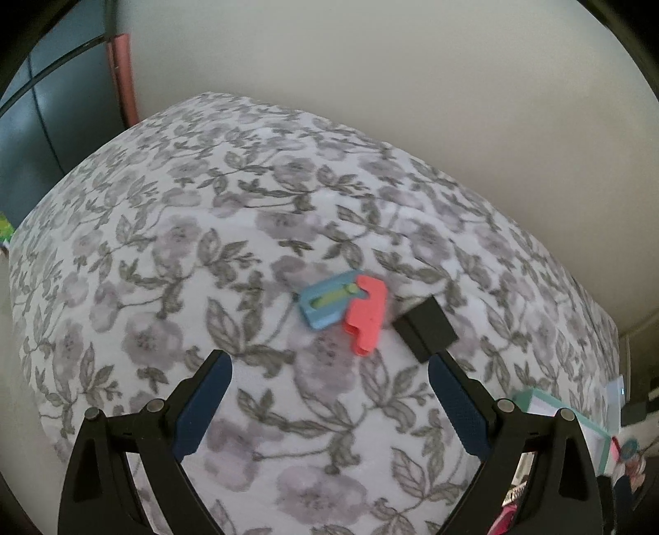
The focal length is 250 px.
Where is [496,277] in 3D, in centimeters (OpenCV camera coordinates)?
(20.4, -0.6, 25.9)

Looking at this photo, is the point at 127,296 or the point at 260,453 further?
the point at 127,296

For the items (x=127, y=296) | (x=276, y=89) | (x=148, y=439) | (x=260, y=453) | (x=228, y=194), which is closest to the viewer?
(x=148, y=439)

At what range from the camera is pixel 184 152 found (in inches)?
13.10

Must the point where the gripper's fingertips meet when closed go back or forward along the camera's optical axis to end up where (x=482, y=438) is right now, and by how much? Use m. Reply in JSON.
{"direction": "back", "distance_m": 0.073}

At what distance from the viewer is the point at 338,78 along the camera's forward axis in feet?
1.213

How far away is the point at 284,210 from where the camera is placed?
0.922 feet

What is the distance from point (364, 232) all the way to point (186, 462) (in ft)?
0.924

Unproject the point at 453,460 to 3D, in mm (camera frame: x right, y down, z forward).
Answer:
(112, 159, 165)

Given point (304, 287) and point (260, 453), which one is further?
point (304, 287)

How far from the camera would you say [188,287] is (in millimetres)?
217

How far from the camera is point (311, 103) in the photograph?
43.6 centimetres

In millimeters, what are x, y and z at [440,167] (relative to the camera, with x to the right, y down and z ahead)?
(204, -210, 394)

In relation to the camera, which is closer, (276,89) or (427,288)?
(427,288)

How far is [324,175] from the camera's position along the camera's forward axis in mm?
324

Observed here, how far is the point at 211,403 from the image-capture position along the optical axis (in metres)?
0.083

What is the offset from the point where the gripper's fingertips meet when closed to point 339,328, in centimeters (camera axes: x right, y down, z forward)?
(1.0, 0.5, 8.8)

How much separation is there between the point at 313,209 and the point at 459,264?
18.3 centimetres

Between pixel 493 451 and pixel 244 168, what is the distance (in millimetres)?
380

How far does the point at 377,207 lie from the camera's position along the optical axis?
0.300m

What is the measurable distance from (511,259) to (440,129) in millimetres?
248

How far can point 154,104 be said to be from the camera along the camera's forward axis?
663mm

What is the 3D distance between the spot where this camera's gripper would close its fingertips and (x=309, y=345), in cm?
8.1

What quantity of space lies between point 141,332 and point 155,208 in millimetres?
168

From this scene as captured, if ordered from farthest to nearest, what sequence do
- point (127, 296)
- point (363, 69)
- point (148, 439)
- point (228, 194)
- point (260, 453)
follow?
point (363, 69)
point (228, 194)
point (127, 296)
point (260, 453)
point (148, 439)

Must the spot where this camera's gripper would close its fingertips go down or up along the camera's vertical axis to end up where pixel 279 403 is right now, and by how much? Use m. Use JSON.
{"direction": "down", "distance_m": 0.060}

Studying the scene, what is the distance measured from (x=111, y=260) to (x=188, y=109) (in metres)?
0.458
